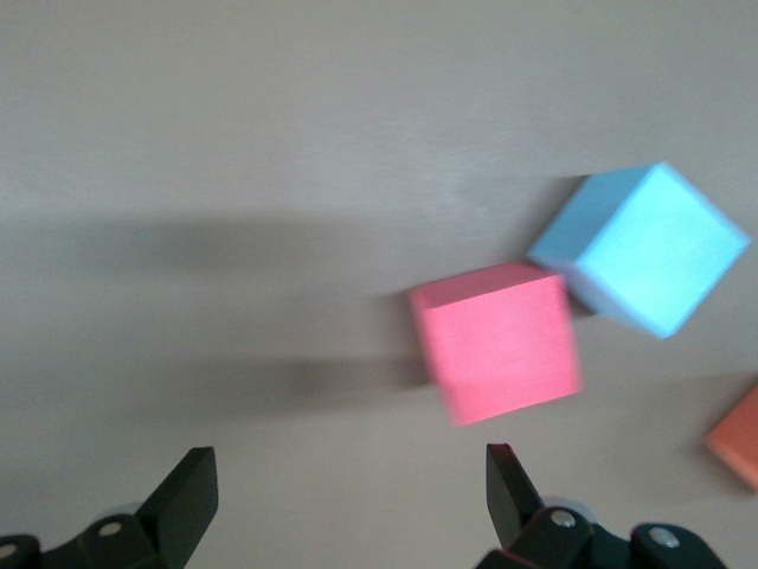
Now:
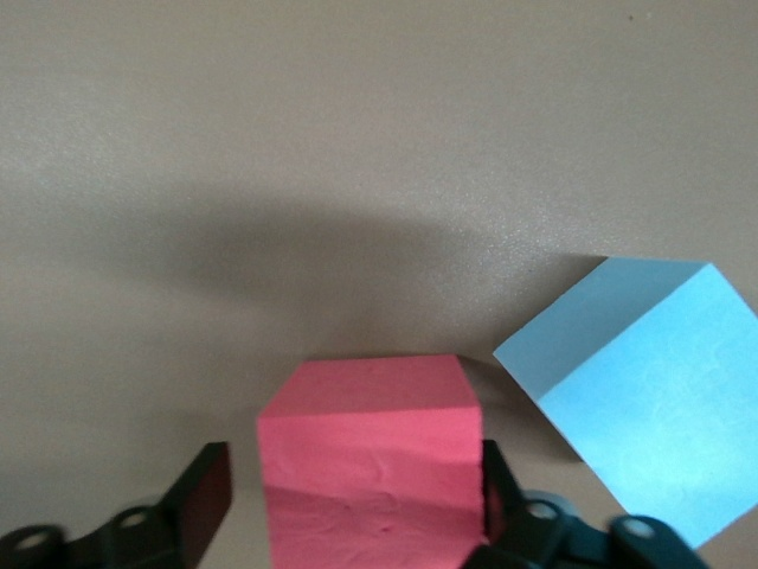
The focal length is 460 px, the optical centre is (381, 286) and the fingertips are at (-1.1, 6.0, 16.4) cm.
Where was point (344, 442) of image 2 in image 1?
[482, 313]
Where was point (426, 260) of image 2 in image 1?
[473, 200]
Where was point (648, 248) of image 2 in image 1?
[617, 162]
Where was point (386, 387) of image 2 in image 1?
[488, 281]
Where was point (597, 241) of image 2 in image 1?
[581, 165]
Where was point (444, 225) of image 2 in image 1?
[479, 175]
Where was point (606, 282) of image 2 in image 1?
[595, 188]
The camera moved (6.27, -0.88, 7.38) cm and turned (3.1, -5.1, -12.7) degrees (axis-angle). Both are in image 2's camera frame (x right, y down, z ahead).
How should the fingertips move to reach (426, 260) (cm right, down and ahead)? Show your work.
In image 1: (473, 200)
Lens distortion: small
With the camera's turn undone = (473, 200) rotated by (-3.1, 5.1, 12.7) degrees = (530, 251)
Parallax in x = 530 − 426 = 104 px
Pixels from centre = 530 − 381 = 149 px
Depth = (focal length × move right − pixels from centre × move ahead) / parallax = (460 × 6.27 − 149 × 7.38) / 104 = (2884.2 − 1099.62) / 104 = 1784.58 / 104 = 17.2 cm
Right of the camera = (x − centre x) × depth / focal length = (426 − 381) × 17.2 / 460 = 1.7 cm
Down from the camera = (y − centre y) × depth / focal length = (260 − 286) × 17.2 / 460 = -1.0 cm
Offset = (right, down, depth) − fingertips = (1.7, -1.0, 17.2) − (-1.1, 6.0, 16.4) = (2.8, -7.0, 0.8) cm
If I closed now, would that point be between the fingertips? no
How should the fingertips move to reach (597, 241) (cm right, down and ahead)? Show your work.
In image 1: (581, 165)
Lens distortion: small
With the camera's turn undone = (581, 165) rotated by (-3.1, 5.1, 12.7) degrees = (649, 239)
Parallax in x = 649 − 597 = 52 px
Pixels from centre = 649 − 381 = 268 px
Depth = (focal length × move right − pixels from centre × move ahead) / parallax = (460 × 6.27 − 268 × 7.38) / 52 = (2884.2 − 1977.84) / 52 = 906.36 / 52 = 17.4 cm
Right of the camera = (x − centre x) × depth / focal length = (597 − 381) × 17.4 / 460 = 8.2 cm
Down from the camera = (y − centre y) × depth / focal length = (241 − 286) × 17.4 / 460 = -1.7 cm
Offset = (right, down, depth) − fingertips = (8.2, -1.7, 17.4) − (-1.1, 6.0, 16.4) = (9.3, -7.7, 1.0) cm
If I closed now, would that point be between the fingertips? no
